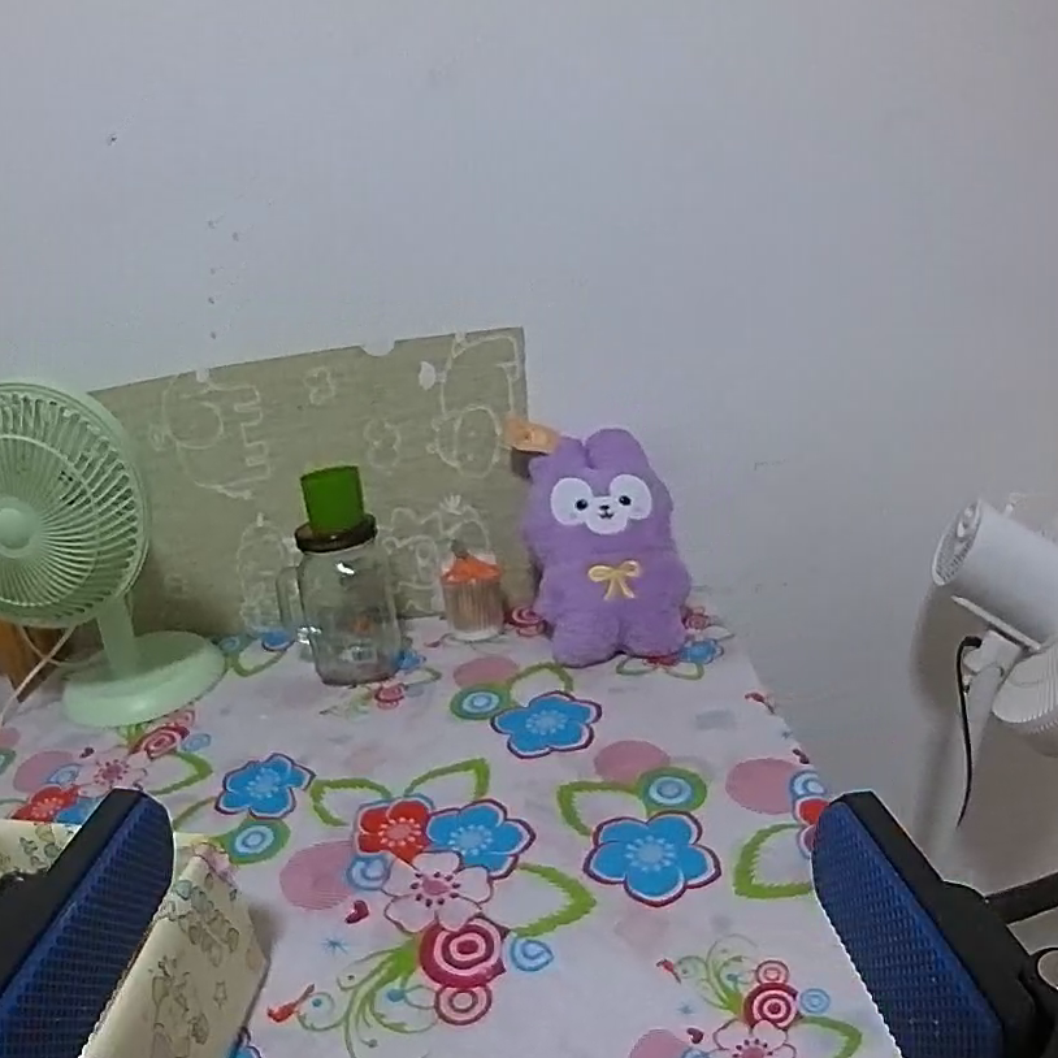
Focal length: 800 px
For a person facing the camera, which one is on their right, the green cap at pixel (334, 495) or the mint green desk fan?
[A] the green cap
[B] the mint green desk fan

B

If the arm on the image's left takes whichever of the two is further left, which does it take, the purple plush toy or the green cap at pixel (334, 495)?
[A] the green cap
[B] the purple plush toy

A

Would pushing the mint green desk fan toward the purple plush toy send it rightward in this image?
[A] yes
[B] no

A

